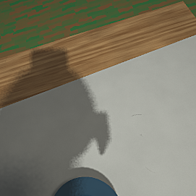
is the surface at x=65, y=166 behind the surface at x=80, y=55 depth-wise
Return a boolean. false
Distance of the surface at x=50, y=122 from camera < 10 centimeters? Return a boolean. false
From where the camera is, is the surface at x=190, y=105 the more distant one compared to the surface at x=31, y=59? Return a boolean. false
